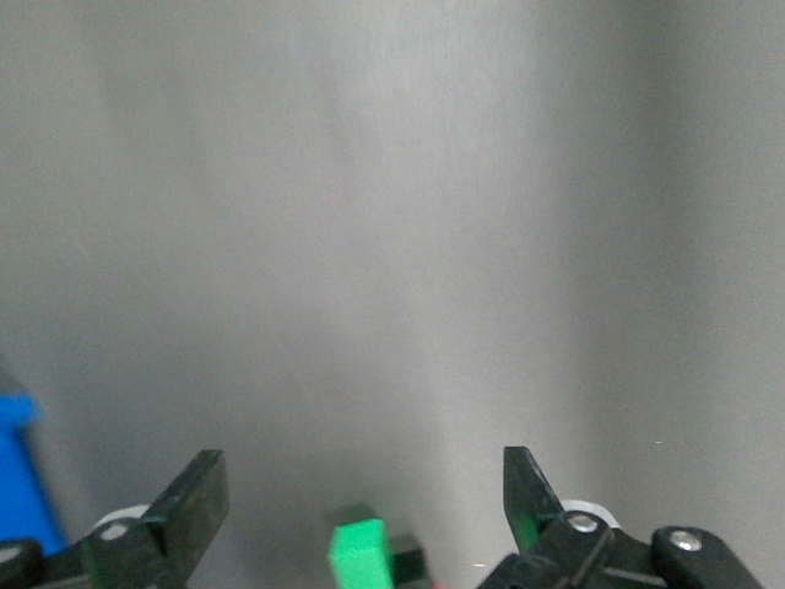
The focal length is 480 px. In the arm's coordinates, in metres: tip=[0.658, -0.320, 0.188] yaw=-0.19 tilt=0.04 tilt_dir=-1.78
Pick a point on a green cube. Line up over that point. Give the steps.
Green cube: pixel (361, 557)
Where the gripper would land: (383, 348)
Offset right in the image: about -0.017 m
Offset up in the image: about -0.141 m
Image right, in the arm's axes = (cos(yaw), sin(yaw)) = (cos(-0.19), sin(-0.19)) = (0.982, -0.189)
Image up, in the arm's axes = (-sin(yaw), cos(yaw)) = (0.189, 0.982)
Move = offset right * image right + offset up * image up = -0.017 * (0.982, -0.189) + (-0.141) * (0.189, 0.982) = (-0.043, -0.135) m
Goal = tip + move = (0.658, -0.320) + (-0.043, -0.135) = (0.615, -0.455) m
Distance to move = sqrt((-0.043)^2 + (-0.135)^2) = 0.142 m
Lined up before moving (within 0.02 m)? 0.142 >= 0.02, so no
